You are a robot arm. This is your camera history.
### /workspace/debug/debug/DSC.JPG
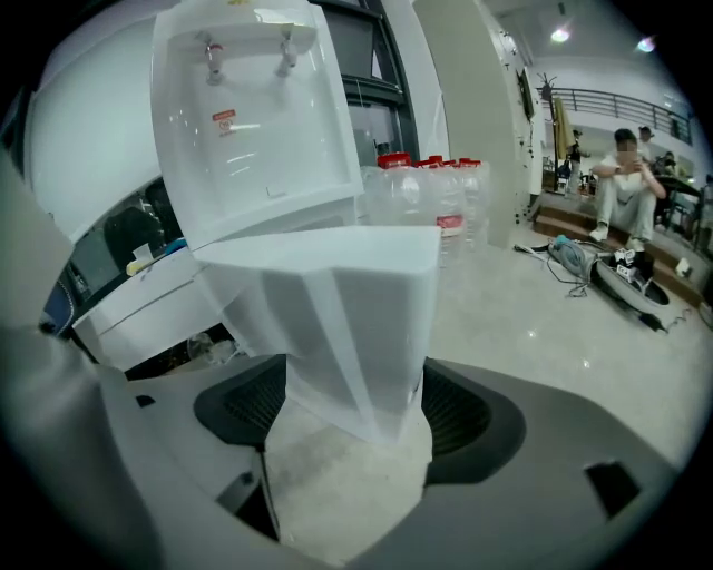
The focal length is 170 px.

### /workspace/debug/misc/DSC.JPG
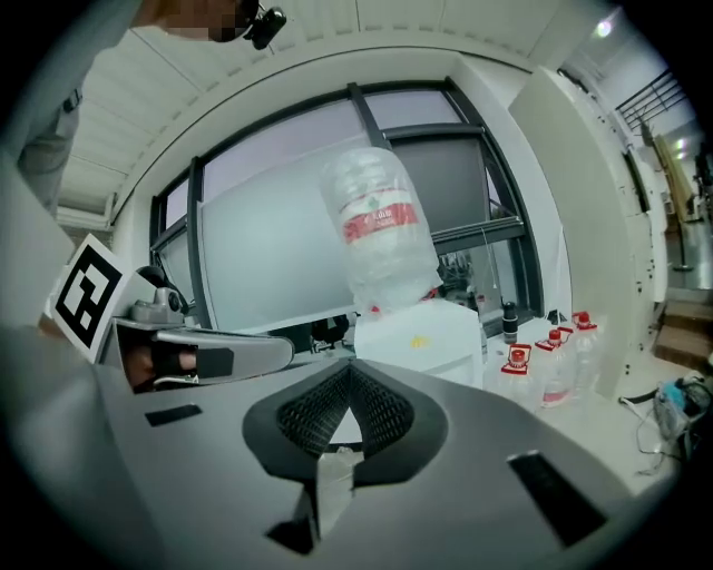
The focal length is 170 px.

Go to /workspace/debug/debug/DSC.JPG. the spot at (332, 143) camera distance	24 cm
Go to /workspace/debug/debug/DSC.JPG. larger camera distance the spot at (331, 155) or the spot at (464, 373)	the spot at (331, 155)
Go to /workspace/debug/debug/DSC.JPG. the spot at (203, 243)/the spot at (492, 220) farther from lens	the spot at (492, 220)
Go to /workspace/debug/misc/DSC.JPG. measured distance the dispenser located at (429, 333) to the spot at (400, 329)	6 cm
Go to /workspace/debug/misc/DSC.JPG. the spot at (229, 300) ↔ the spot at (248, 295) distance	20 cm
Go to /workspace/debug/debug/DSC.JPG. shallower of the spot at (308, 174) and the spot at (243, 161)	the spot at (243, 161)
